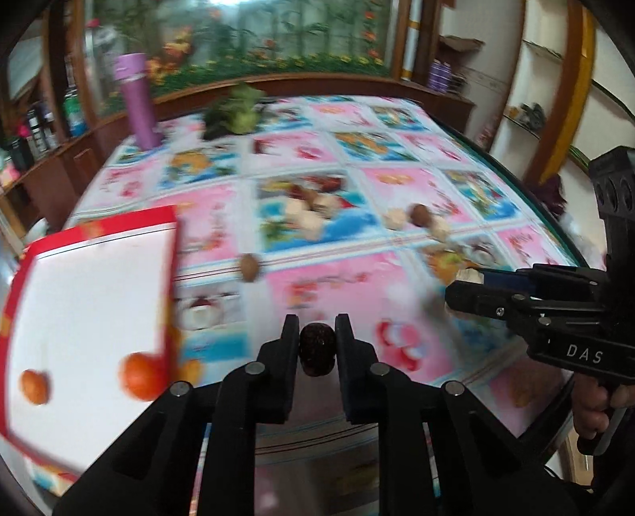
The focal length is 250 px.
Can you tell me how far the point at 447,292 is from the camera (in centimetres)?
13.6

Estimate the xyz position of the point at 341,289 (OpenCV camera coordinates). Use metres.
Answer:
(0.020, 0.025, 0.199)

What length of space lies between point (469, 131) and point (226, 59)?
5.364 feet

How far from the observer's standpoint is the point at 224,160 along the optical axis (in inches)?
13.14

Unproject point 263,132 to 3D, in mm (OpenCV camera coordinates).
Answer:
(-99, -232, 405)

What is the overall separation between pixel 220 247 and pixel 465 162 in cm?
45.9

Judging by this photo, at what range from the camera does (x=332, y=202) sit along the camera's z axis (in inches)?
9.61

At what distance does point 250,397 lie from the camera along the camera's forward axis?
6.5 centimetres

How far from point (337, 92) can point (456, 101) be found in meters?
0.80

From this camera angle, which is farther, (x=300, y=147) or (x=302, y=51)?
(x=302, y=51)

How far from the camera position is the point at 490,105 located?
3.558 feet

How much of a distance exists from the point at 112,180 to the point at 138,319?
31.6 centimetres

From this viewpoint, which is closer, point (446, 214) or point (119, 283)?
point (119, 283)

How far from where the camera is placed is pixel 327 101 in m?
0.52

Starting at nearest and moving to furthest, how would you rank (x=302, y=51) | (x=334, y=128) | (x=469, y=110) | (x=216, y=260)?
(x=216, y=260) → (x=334, y=128) → (x=302, y=51) → (x=469, y=110)

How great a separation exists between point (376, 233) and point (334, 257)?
0.185 feet

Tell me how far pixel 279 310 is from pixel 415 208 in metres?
0.17

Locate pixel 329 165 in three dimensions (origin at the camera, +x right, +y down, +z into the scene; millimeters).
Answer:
(17, -128, 326)

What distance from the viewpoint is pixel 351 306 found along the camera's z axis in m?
0.19

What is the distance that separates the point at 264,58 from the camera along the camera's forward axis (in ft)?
3.12

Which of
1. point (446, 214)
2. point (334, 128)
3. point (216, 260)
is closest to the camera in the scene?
point (216, 260)

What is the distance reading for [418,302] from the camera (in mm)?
194

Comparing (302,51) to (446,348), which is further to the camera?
(302,51)
